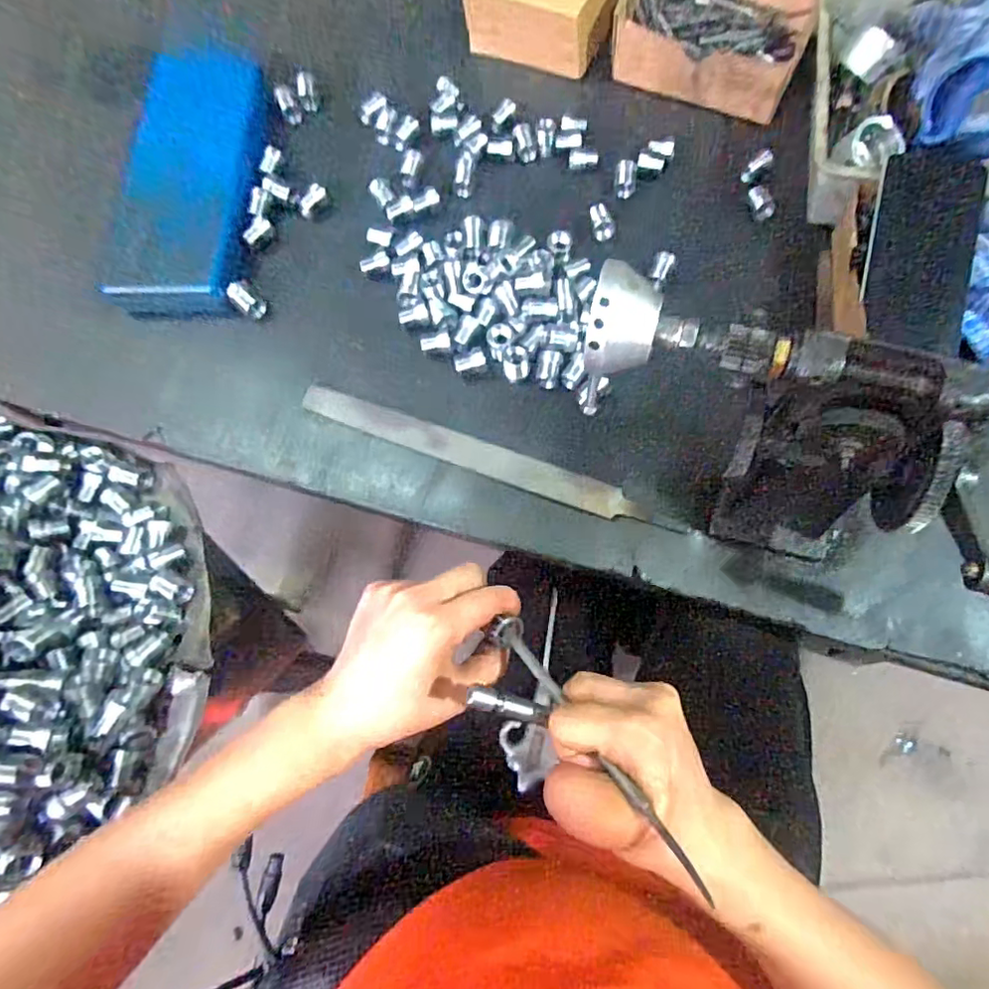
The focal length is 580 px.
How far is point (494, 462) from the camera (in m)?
0.426
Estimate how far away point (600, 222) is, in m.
0.488
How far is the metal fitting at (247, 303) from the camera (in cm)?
45.8
